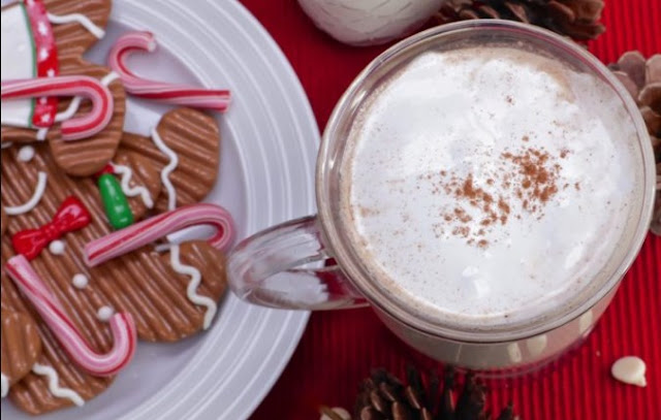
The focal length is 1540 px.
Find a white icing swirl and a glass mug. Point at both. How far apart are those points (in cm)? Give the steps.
White icing swirl: at (192, 285), depth ≈ 49.7 cm
Glass mug: at (342, 270), depth ≈ 42.1 cm
Offset across the image ≈ 4.8 cm
Depth offset = 49.7 - 42.1 = 7.6 cm
Straight-line distance = √(offset across the image² + depth offset²) = √(4.8² + 7.6²) = 9.0 cm
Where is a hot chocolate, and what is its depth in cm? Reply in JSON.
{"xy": [489, 185], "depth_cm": 41.2}
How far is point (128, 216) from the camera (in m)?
0.501
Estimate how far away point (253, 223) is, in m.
0.500
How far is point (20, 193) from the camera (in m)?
0.508
